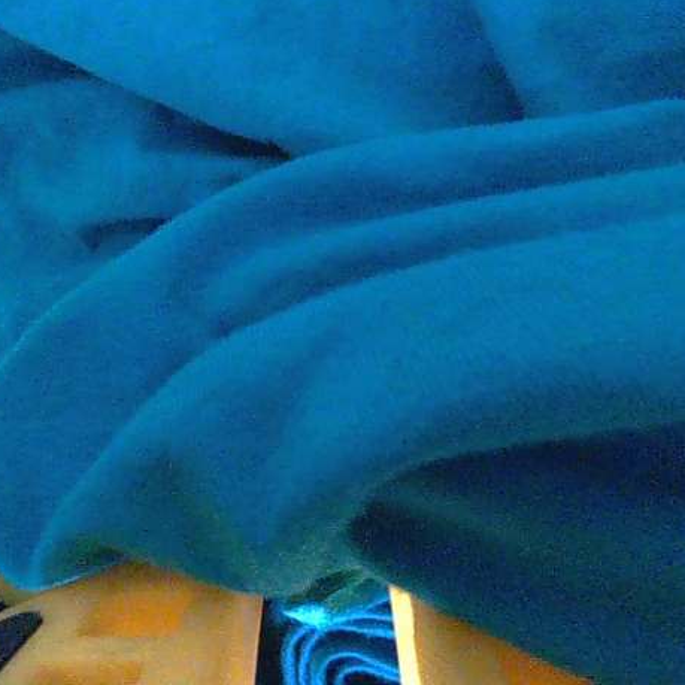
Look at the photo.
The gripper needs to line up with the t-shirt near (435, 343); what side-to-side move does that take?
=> I'd say 0.4 in right.
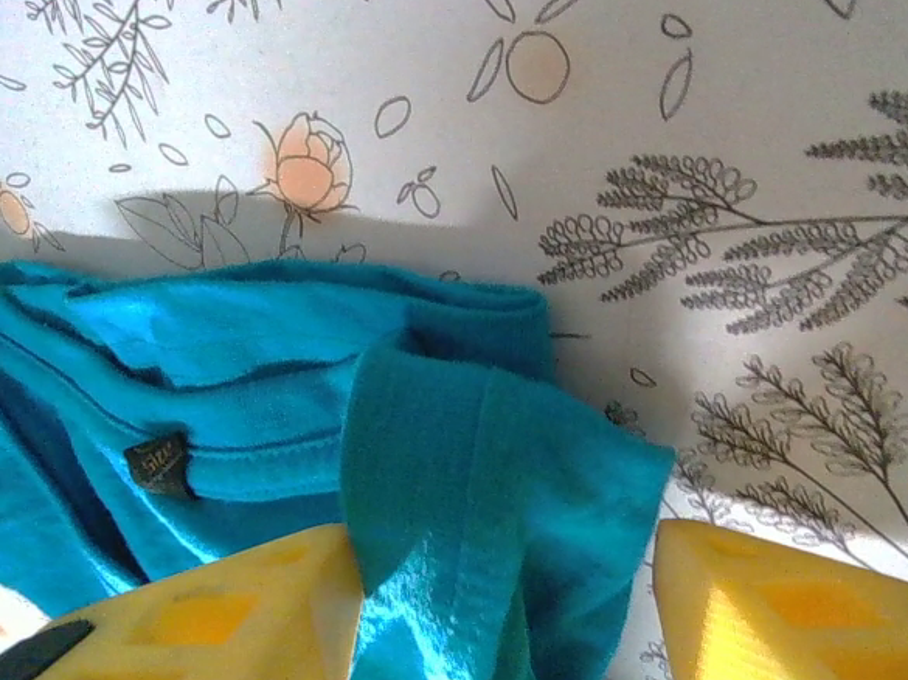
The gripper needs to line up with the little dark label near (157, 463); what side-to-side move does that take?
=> I'd say 3.0 in left.
